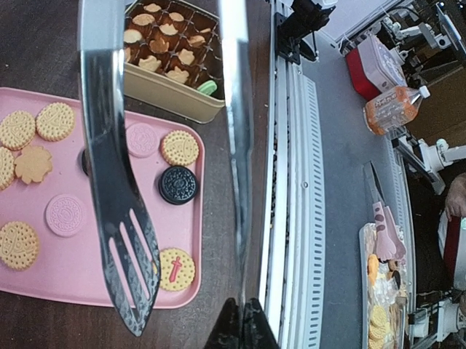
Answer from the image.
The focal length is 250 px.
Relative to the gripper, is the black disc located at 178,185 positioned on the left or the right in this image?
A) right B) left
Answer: B
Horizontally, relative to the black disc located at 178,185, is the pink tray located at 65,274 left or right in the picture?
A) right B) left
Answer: B
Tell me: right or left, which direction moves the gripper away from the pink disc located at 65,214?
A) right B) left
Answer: A
